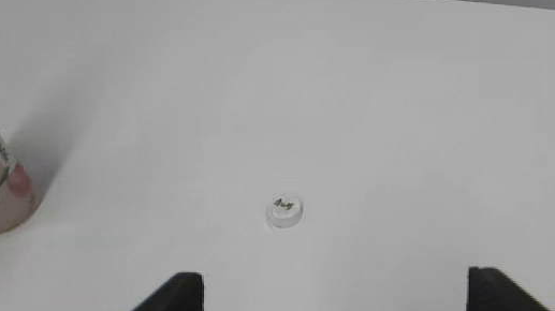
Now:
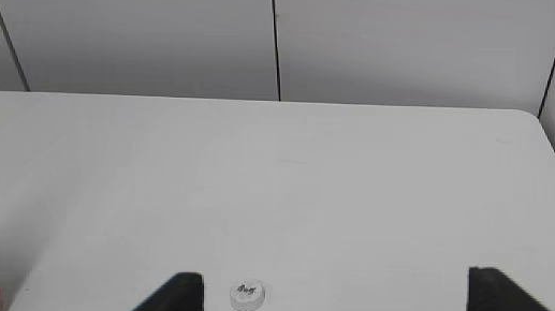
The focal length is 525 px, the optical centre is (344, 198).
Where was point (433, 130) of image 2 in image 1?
[502, 34]
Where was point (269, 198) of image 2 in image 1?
[313, 104]
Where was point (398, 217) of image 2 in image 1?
[453, 135]
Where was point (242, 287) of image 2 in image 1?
[279, 202]
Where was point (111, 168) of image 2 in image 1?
[145, 56]
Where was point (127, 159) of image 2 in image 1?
[162, 46]
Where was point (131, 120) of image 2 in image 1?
[167, 1]
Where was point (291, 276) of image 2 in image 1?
[332, 193]
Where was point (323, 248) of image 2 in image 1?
[368, 164]
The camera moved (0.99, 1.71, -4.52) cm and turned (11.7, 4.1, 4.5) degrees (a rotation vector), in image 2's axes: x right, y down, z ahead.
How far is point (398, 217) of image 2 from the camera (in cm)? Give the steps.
Match in image 1: (453, 135)
Lens distortion: small
Corrected for the turn = (453, 135) rotated by (-11.7, -4.1, -4.5) degrees = (413, 236)
Shift in y = 236 - 217 = 19 px
Pixels from centre = 236 - 198 = 38 px
Depth = (focal length * move down - pixels from centre * move ahead) / shift = (525 * 1.71 - 38 * (-4.52)) / 19 = (897.75 - (-171.76)) / 19 = 1069.51 / 19 = 56.3 cm
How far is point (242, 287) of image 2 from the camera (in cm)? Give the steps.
Match in image 1: (279, 202)
Lens distortion: small
Corrected for the turn = (279, 202) rotated by (-11.7, -4.1, -4.5) degrees = (243, 318)
Shift in y = 318 - 287 = 31 px
Pixels from centre = 318 - 198 = 120 px
Depth = (focal length * move down - pixels from centre * move ahead) / shift = (525 * 1.71 - 120 * (-4.52)) / 31 = (897.75 - (-542.4)) / 31 = 1440.15 / 31 = 46.5 cm
